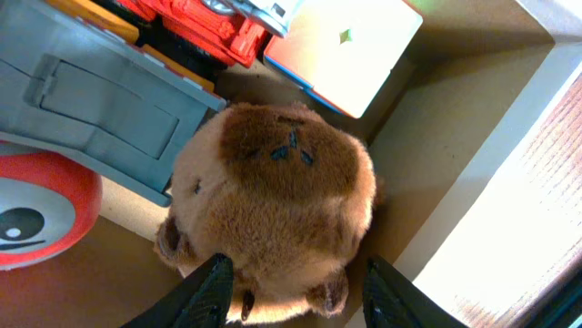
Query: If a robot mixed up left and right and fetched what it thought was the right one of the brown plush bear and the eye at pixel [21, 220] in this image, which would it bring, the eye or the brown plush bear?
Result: the eye
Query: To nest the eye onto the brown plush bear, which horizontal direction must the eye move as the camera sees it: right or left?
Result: right
